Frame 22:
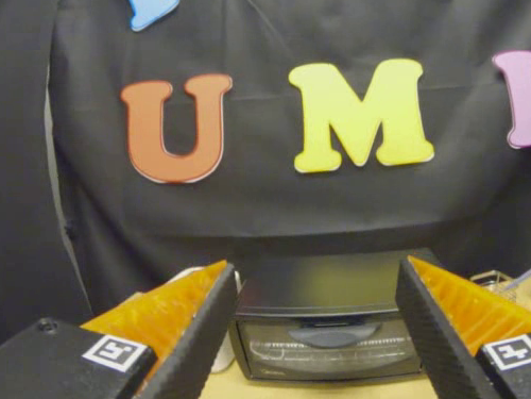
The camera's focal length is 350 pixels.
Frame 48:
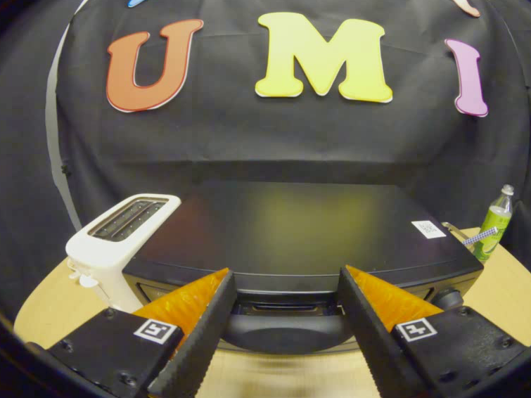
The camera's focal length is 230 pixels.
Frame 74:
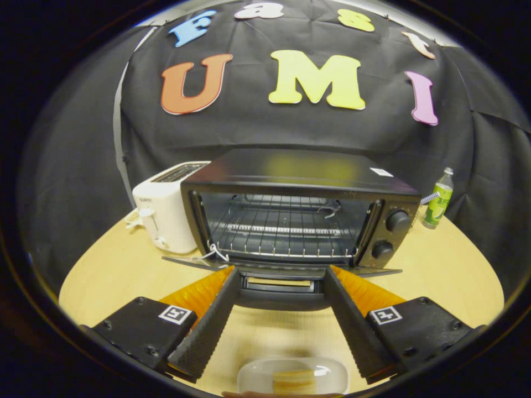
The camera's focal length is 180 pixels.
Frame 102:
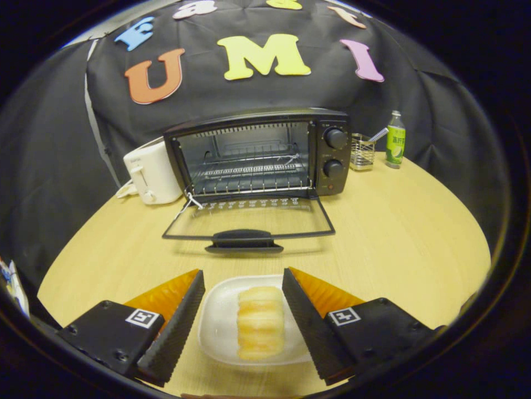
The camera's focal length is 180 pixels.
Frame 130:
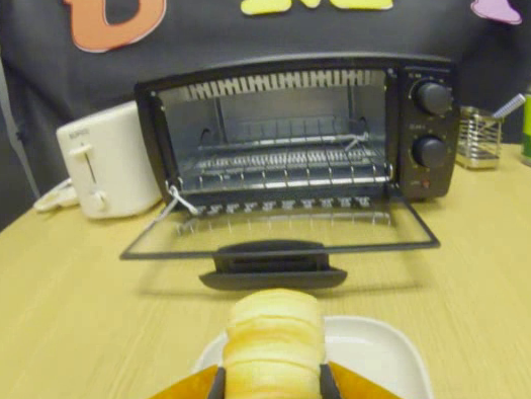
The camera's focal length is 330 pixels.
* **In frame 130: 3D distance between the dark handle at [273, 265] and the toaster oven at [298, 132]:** 346 mm
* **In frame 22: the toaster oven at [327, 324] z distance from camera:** 408 mm
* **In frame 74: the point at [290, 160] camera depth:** 296 mm
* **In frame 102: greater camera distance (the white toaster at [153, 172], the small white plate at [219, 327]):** The white toaster
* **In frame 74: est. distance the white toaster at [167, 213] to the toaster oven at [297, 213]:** 265 mm
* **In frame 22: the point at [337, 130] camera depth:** 810 mm
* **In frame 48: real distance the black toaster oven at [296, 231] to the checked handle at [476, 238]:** 336 mm
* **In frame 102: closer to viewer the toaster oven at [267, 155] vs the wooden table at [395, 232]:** The wooden table
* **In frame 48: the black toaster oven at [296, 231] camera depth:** 209 mm
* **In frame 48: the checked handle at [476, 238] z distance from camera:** 263 mm
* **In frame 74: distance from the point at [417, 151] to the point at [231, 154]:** 697 mm
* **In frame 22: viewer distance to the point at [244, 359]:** 446 mm
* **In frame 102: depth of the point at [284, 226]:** 296 mm
